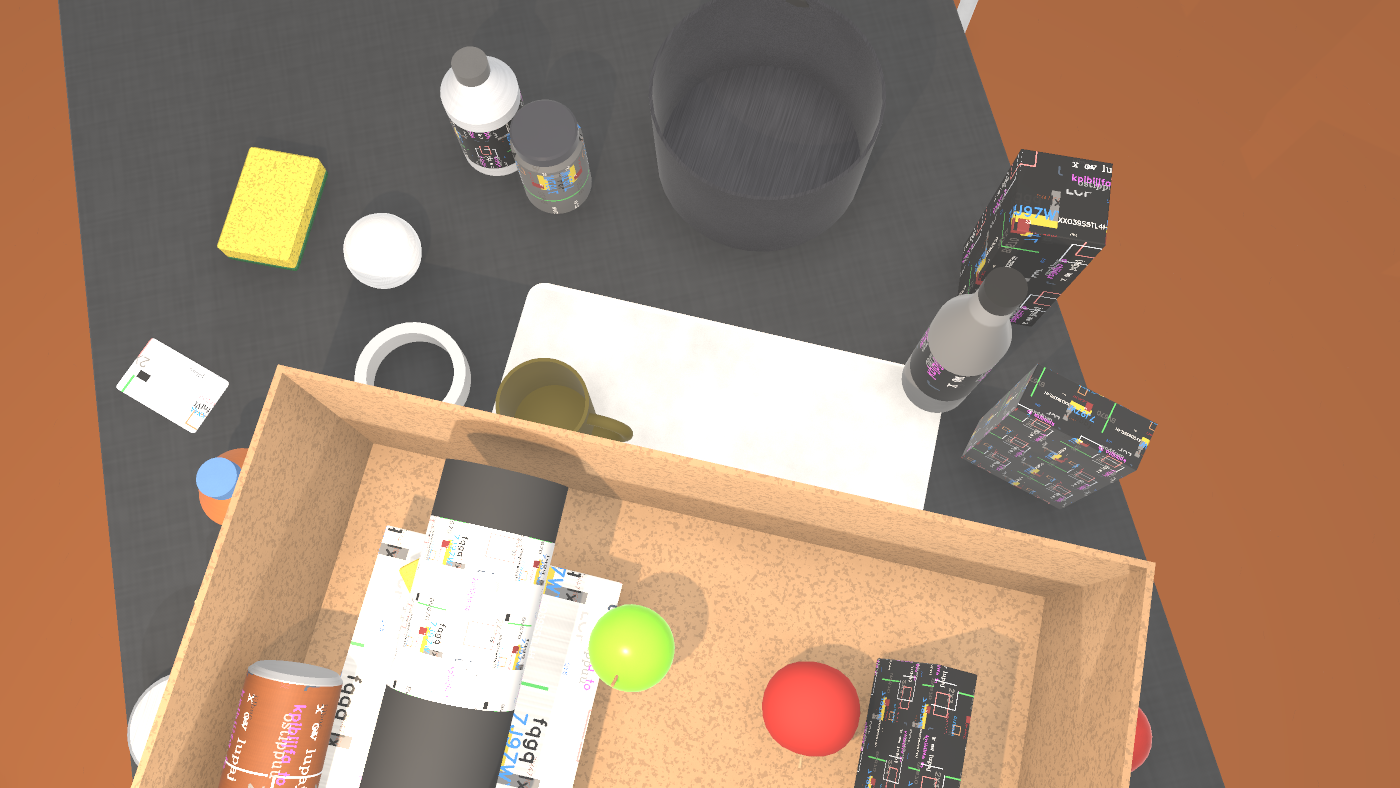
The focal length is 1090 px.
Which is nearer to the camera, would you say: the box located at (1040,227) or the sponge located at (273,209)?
The box.
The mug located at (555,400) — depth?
96.3 cm.
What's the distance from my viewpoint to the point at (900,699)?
84.4 cm.
